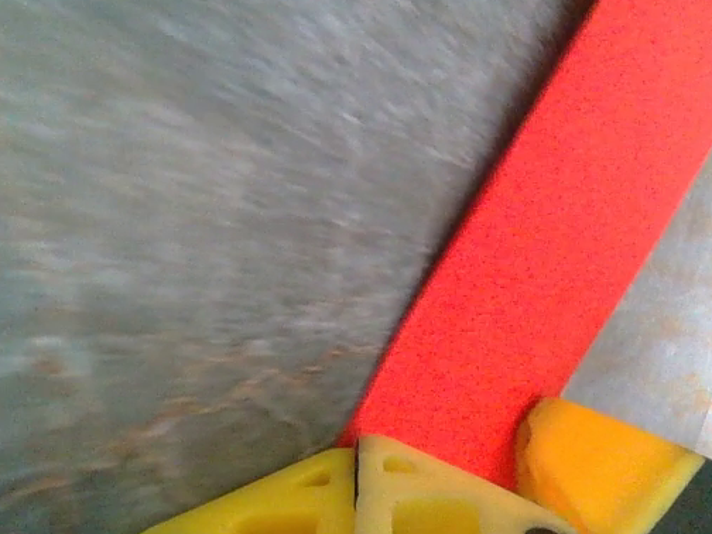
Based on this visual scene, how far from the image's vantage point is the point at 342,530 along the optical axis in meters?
0.064

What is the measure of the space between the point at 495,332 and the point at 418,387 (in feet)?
0.090

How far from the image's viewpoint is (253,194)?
0.213ft

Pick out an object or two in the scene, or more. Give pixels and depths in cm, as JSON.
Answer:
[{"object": "red paper", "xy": [592, 204], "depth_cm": 14.1}]

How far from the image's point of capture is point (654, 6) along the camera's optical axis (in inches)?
4.77

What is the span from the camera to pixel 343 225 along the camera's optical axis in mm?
78

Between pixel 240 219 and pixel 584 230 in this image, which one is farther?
pixel 584 230

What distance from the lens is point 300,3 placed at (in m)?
0.063

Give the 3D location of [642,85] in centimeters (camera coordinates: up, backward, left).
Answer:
(4.4, -13.4, -7.0)

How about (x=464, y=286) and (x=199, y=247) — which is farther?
(x=464, y=286)

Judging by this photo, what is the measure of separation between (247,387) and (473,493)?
1.26 inches

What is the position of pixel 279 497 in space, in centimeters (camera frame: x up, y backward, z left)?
(-3.0, -7.2, 1.0)

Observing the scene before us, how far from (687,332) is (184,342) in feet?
1.159

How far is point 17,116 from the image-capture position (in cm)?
4.5

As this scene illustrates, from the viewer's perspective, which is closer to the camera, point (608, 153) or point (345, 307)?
point (345, 307)

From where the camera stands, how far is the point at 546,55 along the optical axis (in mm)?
109

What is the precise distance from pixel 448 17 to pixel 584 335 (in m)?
0.118

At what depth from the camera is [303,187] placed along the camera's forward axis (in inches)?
2.78
